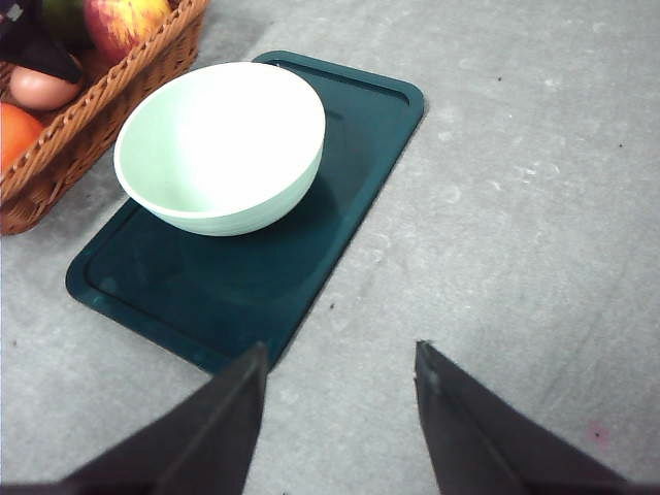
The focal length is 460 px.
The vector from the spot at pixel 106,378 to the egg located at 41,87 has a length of 9.6 inches.
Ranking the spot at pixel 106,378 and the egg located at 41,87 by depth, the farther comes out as the egg located at 41,87.
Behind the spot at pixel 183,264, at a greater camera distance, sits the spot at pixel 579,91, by 2.1 inches.
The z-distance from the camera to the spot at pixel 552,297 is 11.1 inches.
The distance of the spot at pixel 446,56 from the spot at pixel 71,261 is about 13.4 inches.
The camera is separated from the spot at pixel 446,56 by 16.1 inches.
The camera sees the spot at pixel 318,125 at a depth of 11.7 inches.
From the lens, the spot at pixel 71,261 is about 13.0 inches away.
